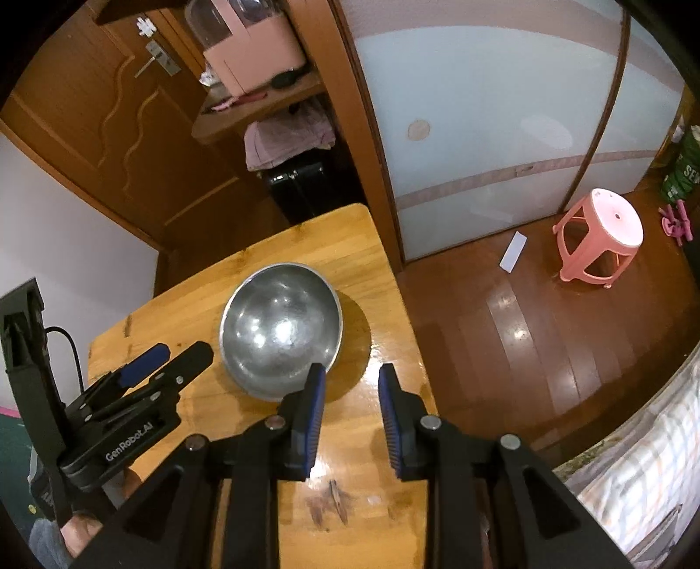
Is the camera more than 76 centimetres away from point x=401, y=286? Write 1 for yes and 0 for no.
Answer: 1
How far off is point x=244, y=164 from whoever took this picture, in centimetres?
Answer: Maybe 105.3 centimetres.
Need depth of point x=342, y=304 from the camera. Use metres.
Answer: The camera is 0.254 metres from point x=342, y=304.
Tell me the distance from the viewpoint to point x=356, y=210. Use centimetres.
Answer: 28.6 centimetres from the camera.
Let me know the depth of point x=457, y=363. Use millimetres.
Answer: Somewhere near 825 millimetres.
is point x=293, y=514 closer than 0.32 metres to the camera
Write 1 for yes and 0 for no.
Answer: 1
